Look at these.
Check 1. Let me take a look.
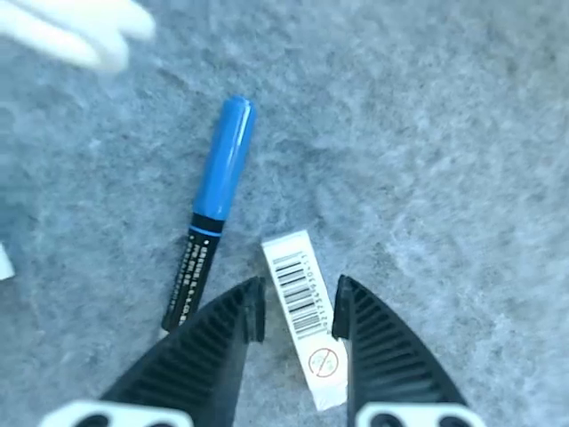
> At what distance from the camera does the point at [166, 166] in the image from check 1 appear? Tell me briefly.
Estimated at 14.0cm.
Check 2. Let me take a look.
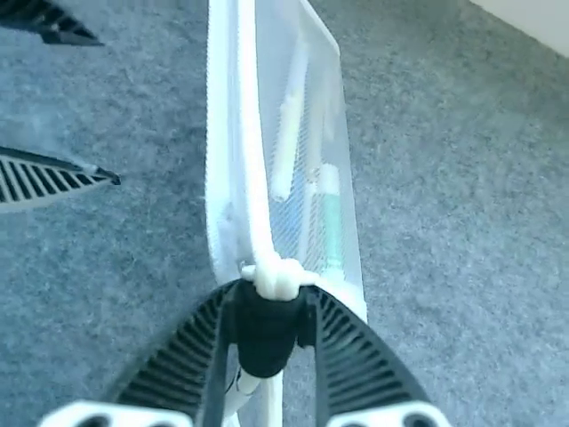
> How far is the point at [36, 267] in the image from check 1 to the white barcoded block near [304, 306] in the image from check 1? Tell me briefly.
It comes to 9.4cm.
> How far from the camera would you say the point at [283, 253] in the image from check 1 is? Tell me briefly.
13.8cm or so.
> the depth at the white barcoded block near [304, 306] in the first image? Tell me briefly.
The depth is 13.9cm.
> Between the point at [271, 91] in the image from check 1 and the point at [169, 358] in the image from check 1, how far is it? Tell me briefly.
9.2cm or so.
